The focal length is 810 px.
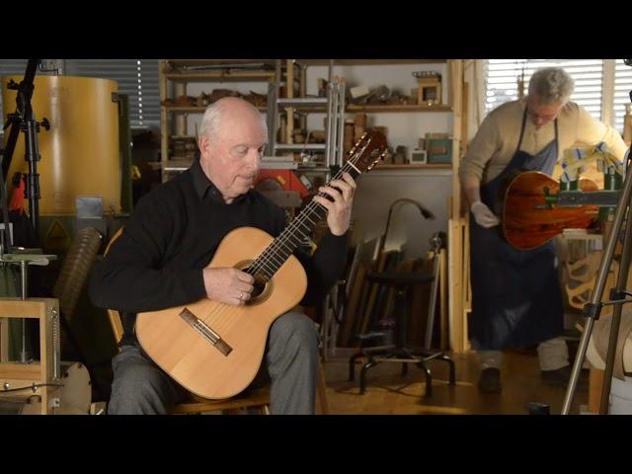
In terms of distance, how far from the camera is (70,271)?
10.7 ft

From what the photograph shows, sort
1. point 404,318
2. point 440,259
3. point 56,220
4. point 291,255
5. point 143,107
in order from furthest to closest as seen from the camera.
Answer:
point 143,107 → point 440,259 → point 404,318 → point 56,220 → point 291,255

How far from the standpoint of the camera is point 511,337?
13.3 ft

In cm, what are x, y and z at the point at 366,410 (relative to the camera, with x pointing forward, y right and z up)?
(364, 23, -78)

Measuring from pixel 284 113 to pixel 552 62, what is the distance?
188 centimetres

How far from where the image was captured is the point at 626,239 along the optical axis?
2.20 metres

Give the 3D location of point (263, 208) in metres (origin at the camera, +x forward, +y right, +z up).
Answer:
(2.40, -0.16, 0.08)

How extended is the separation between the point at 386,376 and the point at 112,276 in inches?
97.4

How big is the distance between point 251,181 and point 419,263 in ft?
10.0

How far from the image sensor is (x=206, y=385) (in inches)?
82.9

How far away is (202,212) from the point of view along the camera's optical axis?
2.30 meters

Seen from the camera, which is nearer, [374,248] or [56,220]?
[56,220]

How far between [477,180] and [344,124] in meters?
1.59

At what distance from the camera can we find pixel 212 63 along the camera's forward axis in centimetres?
563

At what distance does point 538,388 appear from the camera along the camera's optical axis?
4.00 metres

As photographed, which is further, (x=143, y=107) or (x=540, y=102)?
(x=143, y=107)

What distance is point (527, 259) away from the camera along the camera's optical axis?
4.00 m

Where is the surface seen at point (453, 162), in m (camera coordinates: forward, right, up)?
(5.12, 0.87, 0.47)

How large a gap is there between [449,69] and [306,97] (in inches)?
37.6

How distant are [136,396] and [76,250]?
1.47 meters

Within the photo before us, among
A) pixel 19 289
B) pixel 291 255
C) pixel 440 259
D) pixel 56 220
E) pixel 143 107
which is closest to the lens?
pixel 291 255

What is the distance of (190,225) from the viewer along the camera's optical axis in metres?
2.28

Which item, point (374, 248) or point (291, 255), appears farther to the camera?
point (374, 248)
